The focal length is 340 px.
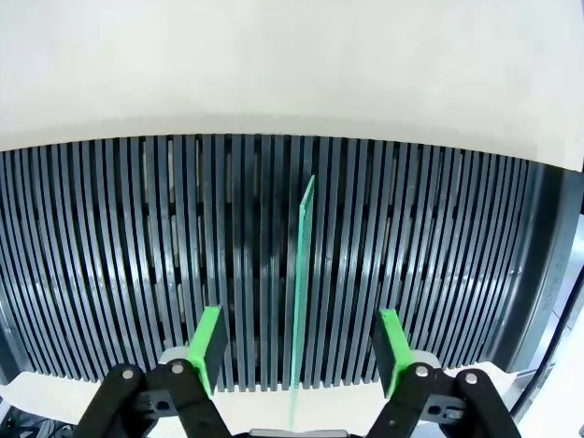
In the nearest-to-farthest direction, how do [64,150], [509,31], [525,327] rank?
[64,150]
[509,31]
[525,327]

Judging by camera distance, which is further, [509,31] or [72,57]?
[509,31]

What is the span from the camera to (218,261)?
19.2 cm

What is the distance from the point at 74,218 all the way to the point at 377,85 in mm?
205

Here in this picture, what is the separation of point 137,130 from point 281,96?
0.090m

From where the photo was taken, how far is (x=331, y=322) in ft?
0.702

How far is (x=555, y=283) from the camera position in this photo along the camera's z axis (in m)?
0.203

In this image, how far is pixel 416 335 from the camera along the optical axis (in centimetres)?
22.3

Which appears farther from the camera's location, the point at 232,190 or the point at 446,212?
the point at 446,212

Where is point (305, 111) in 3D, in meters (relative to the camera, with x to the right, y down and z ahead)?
(0.008, -0.065, 0.194)

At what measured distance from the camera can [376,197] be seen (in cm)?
19.0

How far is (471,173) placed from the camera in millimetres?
195

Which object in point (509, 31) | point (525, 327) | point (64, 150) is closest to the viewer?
point (64, 150)

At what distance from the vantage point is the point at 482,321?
0.232 metres

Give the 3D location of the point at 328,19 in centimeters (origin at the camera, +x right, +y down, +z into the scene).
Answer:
(2.2, -12.3, 17.9)

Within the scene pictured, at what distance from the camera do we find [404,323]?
0.220 m

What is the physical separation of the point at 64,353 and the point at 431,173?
291 millimetres

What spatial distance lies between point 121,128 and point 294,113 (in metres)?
0.108

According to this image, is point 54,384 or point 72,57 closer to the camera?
point 72,57

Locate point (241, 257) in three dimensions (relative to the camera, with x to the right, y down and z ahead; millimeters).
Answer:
(-30, 22, 193)

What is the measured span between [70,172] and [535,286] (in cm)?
33.3

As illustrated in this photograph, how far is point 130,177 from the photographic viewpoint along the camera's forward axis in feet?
0.569
